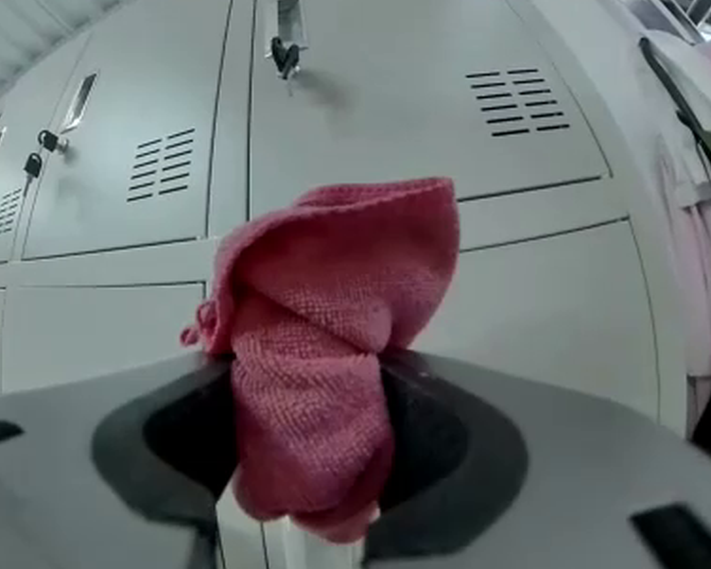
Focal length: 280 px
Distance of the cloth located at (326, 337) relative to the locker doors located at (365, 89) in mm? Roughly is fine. 189
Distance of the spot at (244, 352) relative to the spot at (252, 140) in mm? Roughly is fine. 168
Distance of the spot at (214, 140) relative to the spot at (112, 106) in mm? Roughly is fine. 176
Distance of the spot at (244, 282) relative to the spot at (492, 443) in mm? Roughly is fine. 74
